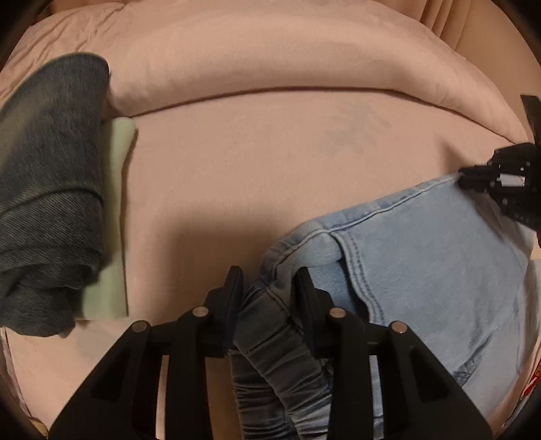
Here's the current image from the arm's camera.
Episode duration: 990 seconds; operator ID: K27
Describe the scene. A black gripper at the bottom of the view is at a light-blue garment spread over pinkish-beige fabric, while another black gripper reaches in from the right. Folded dark grey and pale green cloth sits on the left.
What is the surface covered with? Pinkish-beige fabric
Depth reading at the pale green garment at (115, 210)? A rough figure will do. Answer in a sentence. The pale green garment at (115, 210) appears at a camera distance of 12 cm.
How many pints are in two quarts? Four pints
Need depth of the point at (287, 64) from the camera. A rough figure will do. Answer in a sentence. From the lens, the point at (287, 64) is about 14 cm away.
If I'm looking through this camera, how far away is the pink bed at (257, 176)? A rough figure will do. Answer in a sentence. The pink bed at (257, 176) appears at a camera distance of 15 cm.
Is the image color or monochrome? Color
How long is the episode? 990 seconds
